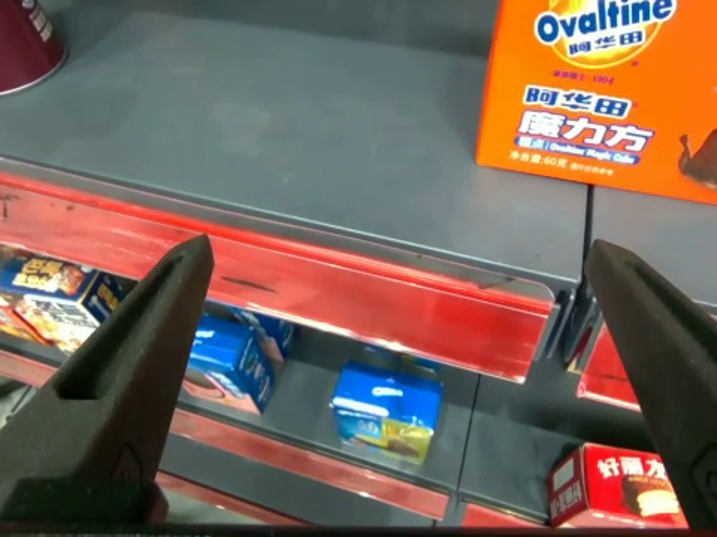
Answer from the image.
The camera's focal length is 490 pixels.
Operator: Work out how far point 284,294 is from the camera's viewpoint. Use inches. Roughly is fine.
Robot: 9
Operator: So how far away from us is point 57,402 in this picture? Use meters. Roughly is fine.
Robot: 0.07
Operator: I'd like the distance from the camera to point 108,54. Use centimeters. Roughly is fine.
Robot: 29
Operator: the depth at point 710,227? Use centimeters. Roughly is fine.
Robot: 20
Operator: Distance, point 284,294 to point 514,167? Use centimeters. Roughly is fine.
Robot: 12
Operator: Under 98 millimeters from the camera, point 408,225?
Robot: No
